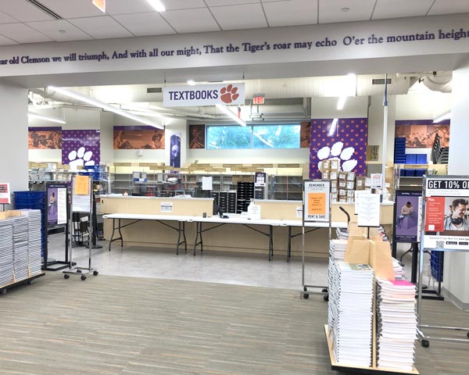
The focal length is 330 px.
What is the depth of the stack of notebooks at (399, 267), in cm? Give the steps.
Edge pixels: (396, 259), (400, 279)
Actual size: about 16.5 cm
Apparent size = sqrt((400 - 396)^2 + (279 - 259)^2) = 20 px
Depth = focal length * actual size / apparent size = 330 * 16.5 / 20 = 272.2 cm
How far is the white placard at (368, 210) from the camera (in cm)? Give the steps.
Edge pixels: (368, 193), (368, 227)
Actual size: about 31.3 cm
Apparent size = 227 - 193 = 34 px
Depth = focal length * actual size / apparent size = 330 * 31.3 / 34 = 303.8 cm
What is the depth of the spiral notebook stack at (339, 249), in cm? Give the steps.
Edge pixels: (338, 239), (338, 260)
Actual size: about 19.1 cm
Apparent size = 260 - 239 = 21 px
Depth = focal length * actual size / apparent size = 330 * 19.1 / 21 = 300.1 cm
